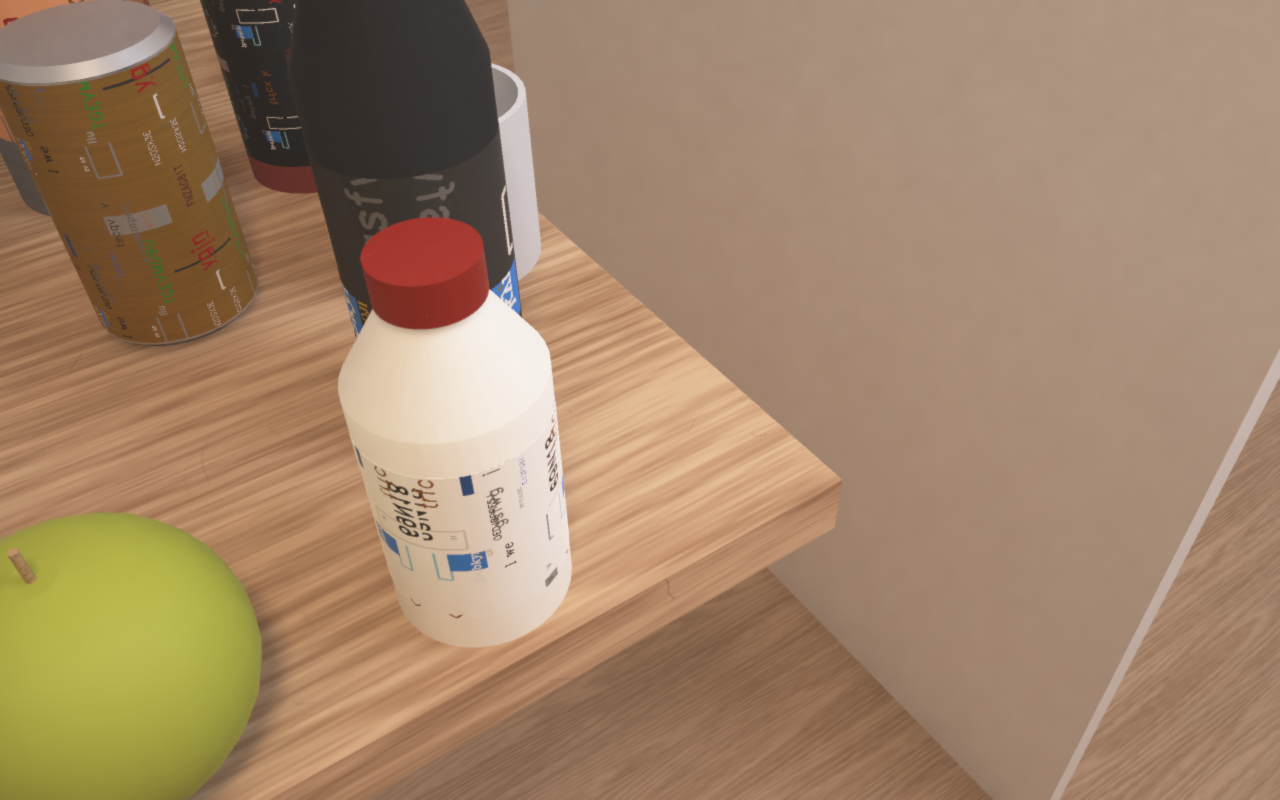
- Distance, the bottle at pixel (456,439) to the can at pixel (127,168) in m? Tell me briefly.
- Somewhere around 0.204 m.
- Camera-wise, the can at pixel (127,168) or the bottle at pixel (456,439), which is closer? Tell me briefly.
- The bottle.
- Could you check which is nearer to the camera, the surface at (387,410) or the surface at (514,757)? Tell me briefly.
- Looks like the surface at (387,410).
- Is it the surface at (885,61) or the surface at (727,100) that's farther from the camera? Answer in a sentence.
- I think the surface at (727,100).
- Check whether the surface at (1213,346) lies at a greater depth than the surface at (1241,676).
- Nope
- How far into the scene is the surface at (245,131), counting from the camera in m? Answer in a sentence.
- Its depth is about 0.510 m.
